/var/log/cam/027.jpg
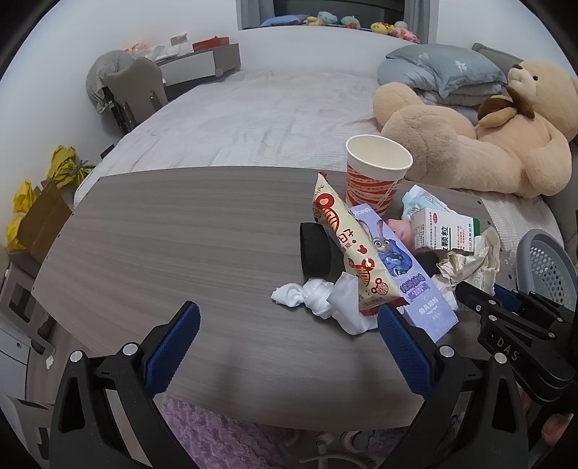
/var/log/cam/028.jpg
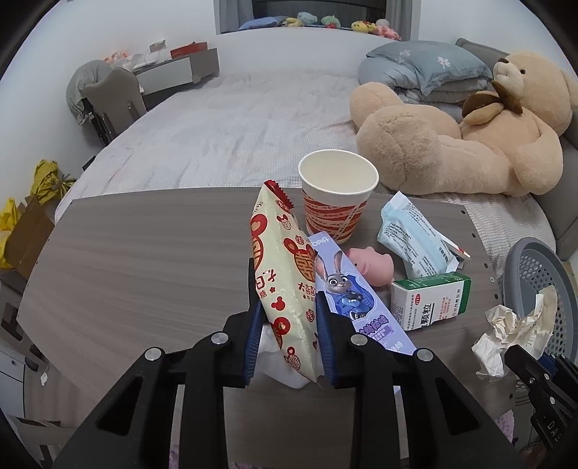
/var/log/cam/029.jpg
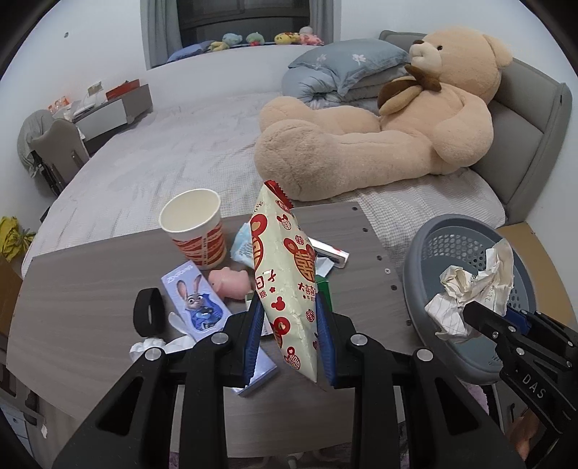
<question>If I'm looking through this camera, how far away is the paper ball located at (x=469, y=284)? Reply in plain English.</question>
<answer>129 mm.</answer>
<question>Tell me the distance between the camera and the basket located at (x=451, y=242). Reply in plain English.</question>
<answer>Estimated at 314 mm.</answer>
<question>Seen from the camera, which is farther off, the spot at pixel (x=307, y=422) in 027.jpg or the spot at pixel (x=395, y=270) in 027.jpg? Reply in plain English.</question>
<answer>The spot at pixel (x=395, y=270) in 027.jpg is farther.</answer>
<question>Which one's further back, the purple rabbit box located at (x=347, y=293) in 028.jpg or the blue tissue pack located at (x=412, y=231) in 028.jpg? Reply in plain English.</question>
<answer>That's the blue tissue pack.</answer>
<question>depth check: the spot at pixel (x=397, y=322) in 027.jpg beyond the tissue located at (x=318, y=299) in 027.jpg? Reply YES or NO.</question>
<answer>NO</answer>
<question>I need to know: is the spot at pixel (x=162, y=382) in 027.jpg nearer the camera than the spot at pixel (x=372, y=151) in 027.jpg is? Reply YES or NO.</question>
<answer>YES</answer>
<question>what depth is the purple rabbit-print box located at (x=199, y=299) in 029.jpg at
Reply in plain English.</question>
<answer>201 mm, roughly.</answer>
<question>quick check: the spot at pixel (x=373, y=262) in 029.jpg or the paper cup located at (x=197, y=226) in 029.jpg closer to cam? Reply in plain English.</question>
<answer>The paper cup located at (x=197, y=226) in 029.jpg is closest.</answer>
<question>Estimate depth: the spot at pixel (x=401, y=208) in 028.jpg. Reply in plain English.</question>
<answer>It's about 207 mm away.</answer>
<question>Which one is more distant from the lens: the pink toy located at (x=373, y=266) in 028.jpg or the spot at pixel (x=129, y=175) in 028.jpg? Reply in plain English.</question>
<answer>My answer is the spot at pixel (x=129, y=175) in 028.jpg.</answer>
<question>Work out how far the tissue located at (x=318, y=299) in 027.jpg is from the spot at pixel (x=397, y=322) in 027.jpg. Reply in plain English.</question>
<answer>Around 84 mm, point to point.</answer>
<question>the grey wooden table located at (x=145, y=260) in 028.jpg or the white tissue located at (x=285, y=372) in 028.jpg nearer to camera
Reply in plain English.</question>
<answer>Should be the white tissue.</answer>
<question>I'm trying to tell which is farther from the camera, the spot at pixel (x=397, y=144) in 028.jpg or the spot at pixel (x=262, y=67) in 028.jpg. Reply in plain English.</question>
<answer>The spot at pixel (x=262, y=67) in 028.jpg is the farther one.</answer>
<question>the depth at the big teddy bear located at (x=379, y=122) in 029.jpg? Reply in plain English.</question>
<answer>704 mm, roughly.</answer>
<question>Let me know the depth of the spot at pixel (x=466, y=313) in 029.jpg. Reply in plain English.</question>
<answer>That's 124 mm.</answer>
